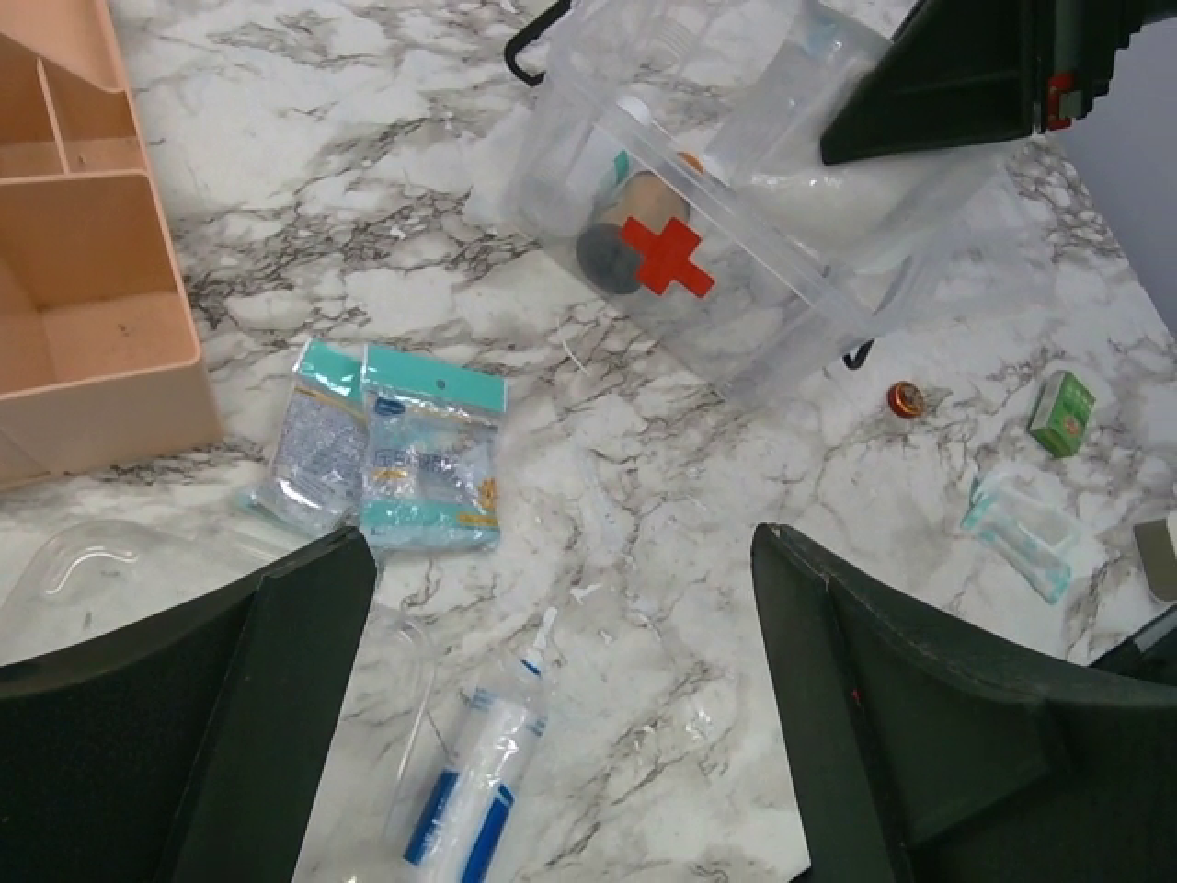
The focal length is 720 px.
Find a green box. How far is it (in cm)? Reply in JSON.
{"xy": [1063, 405], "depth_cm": 52.6}
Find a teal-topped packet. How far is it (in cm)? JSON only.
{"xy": [434, 414], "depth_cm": 35.6}
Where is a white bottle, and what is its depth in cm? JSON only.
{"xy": [471, 799], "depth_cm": 29.9}
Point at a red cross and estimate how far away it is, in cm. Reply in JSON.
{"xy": [668, 249], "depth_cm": 36.7}
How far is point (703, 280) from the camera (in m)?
0.37
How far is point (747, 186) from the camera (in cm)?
33.0
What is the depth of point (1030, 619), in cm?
47.7
